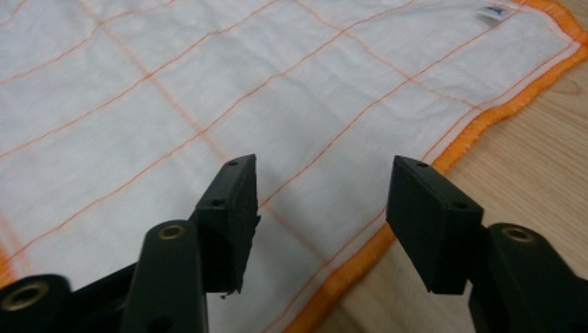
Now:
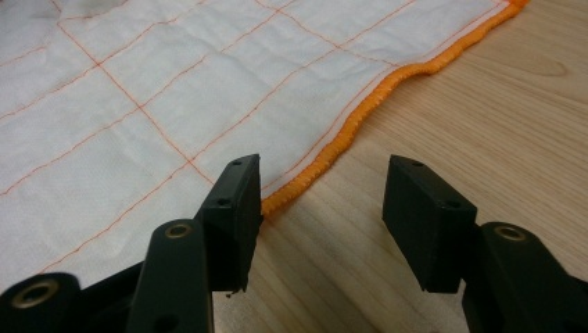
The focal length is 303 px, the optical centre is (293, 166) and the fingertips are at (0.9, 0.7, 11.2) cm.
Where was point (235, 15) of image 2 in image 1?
[295, 32]
